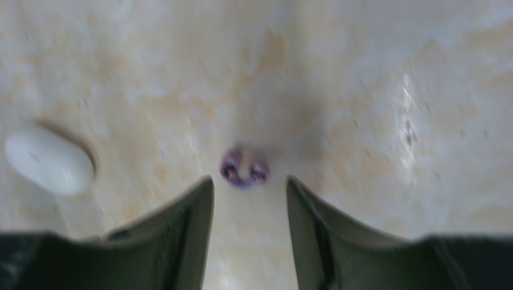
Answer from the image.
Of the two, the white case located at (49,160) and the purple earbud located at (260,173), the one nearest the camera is the purple earbud.
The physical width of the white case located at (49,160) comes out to 3.7 cm.
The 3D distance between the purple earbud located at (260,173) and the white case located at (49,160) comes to 14.9 cm.
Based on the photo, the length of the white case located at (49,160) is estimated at 6.5 cm.
